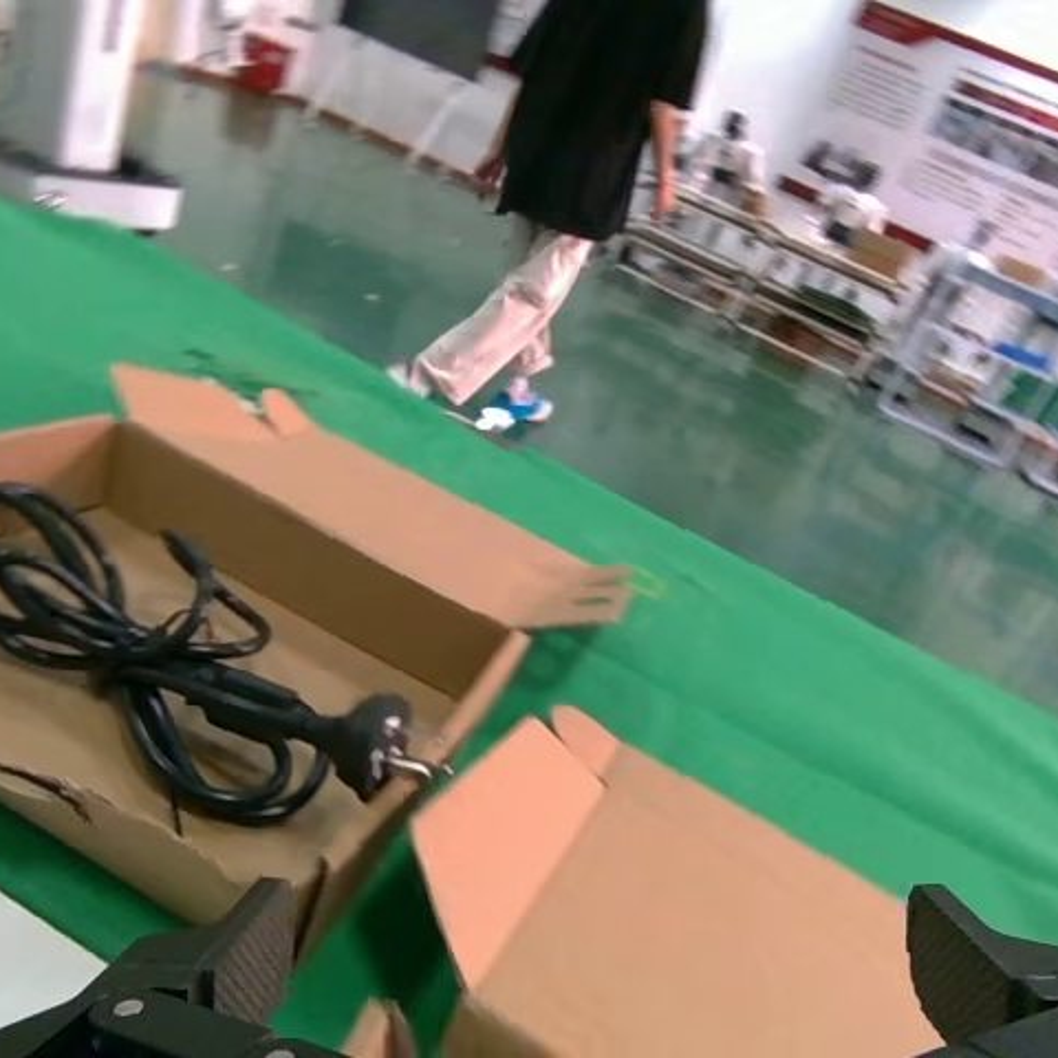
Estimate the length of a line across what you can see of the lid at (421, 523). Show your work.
Real span ≈ 31.1 cm
Endpoints: (116, 368), (613, 621)
Span in pixels = √((613 − 116)² + (621 − 368)²) = 558 px
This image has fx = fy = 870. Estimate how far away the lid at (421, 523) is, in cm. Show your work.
Distance = focal length × real span ÷ span in pixels = 870 × 31.1 ÷ 558 = 48.5 cm
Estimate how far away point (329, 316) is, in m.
3.63
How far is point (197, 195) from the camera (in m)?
4.39
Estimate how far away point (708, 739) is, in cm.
49.4
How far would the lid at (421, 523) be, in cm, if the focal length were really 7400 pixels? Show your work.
Distance = focal length × real span ÷ span in pixels = 7400 × 31.1 ÷ 558 = 412.4 cm
